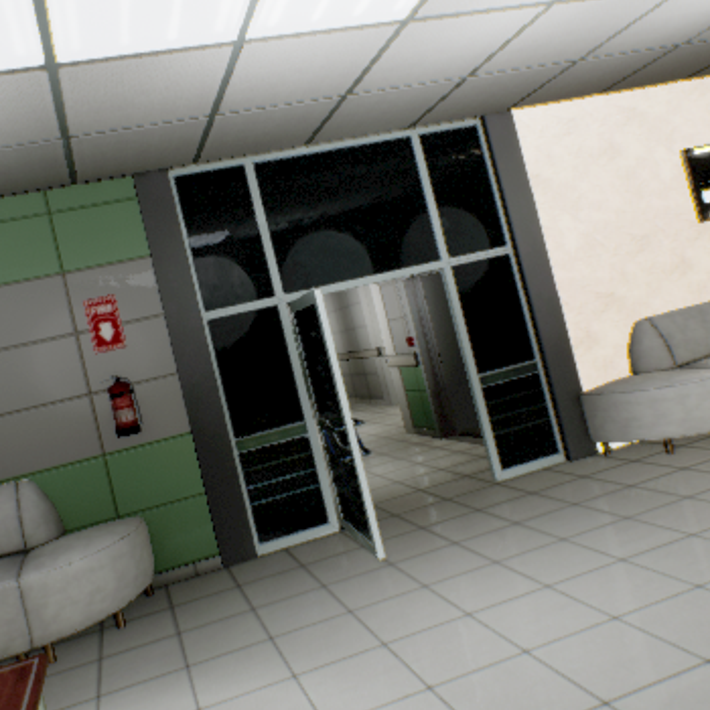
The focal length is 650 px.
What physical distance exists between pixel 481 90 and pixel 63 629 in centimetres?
509

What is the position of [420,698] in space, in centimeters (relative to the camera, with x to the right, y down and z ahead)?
(25, 150, 300)

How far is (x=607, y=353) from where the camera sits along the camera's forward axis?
6622mm

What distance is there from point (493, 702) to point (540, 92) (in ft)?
16.4

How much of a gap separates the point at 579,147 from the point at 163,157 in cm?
405

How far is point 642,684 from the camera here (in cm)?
288

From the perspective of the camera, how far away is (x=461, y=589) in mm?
4054

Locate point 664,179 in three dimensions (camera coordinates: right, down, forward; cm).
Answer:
(297, -176, 696)

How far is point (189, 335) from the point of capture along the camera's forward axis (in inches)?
204

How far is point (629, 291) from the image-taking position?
22.1ft

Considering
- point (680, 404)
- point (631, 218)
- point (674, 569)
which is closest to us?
point (674, 569)

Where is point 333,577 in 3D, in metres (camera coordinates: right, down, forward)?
(-0.19, 1.52, 4.60)

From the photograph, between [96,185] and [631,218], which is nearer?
[96,185]

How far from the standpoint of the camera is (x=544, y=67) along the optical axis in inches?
210

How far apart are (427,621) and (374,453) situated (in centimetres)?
491

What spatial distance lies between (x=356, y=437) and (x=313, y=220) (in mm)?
2055

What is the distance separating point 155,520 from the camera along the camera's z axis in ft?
16.6

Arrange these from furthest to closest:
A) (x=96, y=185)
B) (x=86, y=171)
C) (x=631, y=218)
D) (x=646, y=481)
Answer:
(x=631, y=218)
(x=646, y=481)
(x=96, y=185)
(x=86, y=171)

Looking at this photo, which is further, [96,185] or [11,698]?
[96,185]

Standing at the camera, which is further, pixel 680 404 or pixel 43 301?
pixel 680 404

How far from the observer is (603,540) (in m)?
4.42

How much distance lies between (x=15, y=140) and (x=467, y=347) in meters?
4.13
